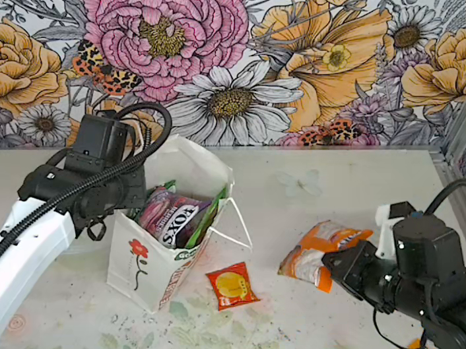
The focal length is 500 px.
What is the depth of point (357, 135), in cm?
126.1
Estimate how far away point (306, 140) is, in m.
1.26
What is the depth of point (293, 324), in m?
0.94
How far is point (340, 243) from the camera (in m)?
0.76
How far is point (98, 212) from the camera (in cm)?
59.7
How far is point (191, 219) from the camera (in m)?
0.83
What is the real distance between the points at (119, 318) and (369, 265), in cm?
49.1
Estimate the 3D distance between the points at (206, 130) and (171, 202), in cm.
40.7
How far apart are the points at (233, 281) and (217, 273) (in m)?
0.04
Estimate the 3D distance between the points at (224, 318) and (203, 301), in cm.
5.4
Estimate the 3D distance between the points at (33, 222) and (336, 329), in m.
0.65
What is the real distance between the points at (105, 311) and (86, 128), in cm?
46.0
